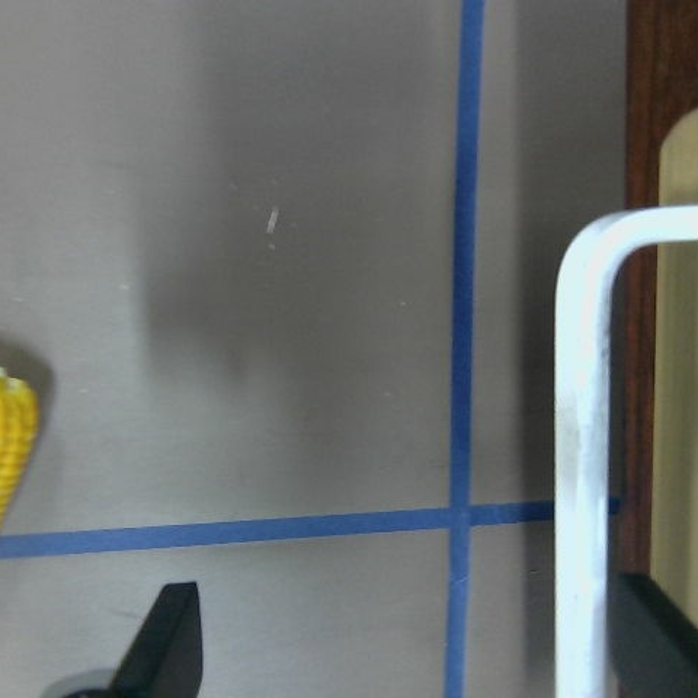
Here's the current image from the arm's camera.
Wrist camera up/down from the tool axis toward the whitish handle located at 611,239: up
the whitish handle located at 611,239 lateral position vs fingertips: 5 cm right
